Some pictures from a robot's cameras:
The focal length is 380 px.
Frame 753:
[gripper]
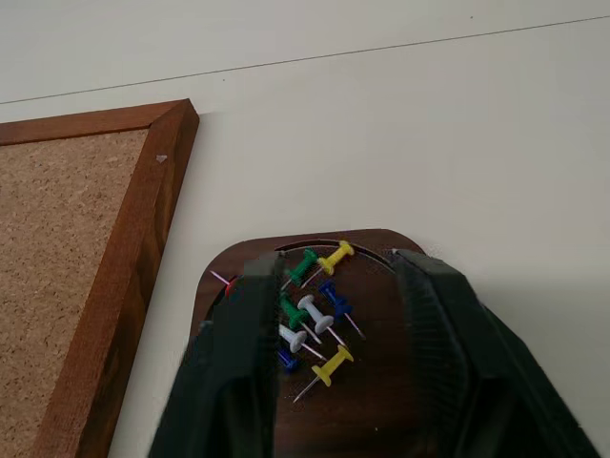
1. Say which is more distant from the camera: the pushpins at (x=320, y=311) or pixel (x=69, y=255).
Pixel (x=69, y=255) sits farther back.
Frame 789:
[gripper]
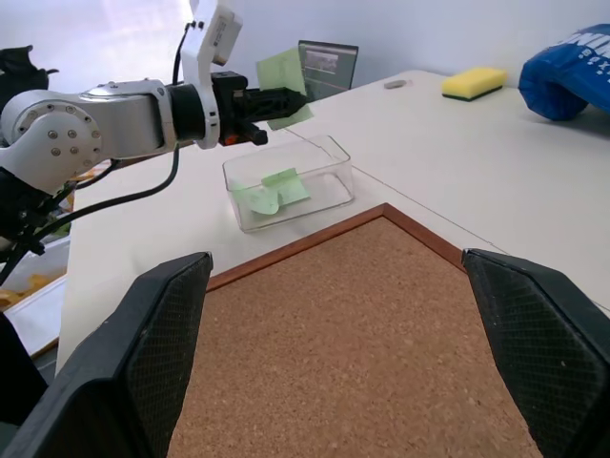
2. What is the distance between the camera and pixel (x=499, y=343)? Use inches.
Roughly 3.3 inches from the viewpoint.
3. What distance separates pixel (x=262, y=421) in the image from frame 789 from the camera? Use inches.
9.1 inches, roughly.
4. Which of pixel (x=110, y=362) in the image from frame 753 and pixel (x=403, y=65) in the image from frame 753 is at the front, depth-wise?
It's pixel (x=110, y=362) in the image from frame 753.
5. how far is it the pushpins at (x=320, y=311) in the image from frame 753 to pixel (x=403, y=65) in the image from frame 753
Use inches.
Straight line: 6.5 inches.
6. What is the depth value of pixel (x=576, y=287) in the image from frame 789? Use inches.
The camera is 2.7 inches from pixel (x=576, y=287) in the image from frame 789.
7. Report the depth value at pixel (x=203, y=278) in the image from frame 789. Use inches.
Somewhere near 3.7 inches.
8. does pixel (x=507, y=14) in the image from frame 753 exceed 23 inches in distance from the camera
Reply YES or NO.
NO
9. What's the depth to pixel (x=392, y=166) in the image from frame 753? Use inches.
Maybe 7.3 inches.
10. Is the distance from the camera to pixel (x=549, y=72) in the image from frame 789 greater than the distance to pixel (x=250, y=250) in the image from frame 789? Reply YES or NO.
YES
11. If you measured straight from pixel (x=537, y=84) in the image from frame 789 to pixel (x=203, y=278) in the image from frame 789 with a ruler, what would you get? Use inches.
Approximately 24.1 inches.
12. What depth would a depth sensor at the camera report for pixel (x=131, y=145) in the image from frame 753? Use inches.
8.3 inches or so.
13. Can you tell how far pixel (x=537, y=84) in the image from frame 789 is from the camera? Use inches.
Its depth is about 20.9 inches.
